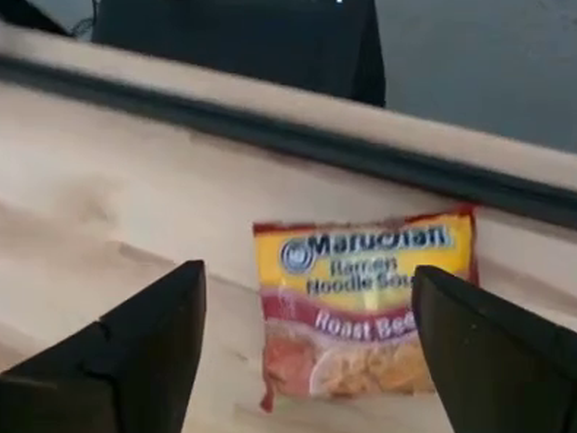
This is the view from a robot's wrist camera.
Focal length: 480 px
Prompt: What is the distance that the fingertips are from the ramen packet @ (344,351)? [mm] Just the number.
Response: 174

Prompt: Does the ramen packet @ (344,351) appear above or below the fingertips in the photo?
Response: below

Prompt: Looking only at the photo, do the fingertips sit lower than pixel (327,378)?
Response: no

